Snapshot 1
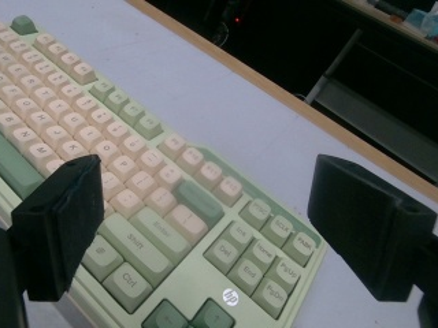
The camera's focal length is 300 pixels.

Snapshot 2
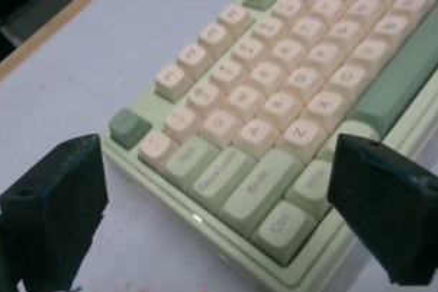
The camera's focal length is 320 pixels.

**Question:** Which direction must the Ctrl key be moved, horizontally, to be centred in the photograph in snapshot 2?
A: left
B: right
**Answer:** A

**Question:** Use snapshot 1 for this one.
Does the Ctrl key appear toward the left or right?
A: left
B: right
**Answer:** A

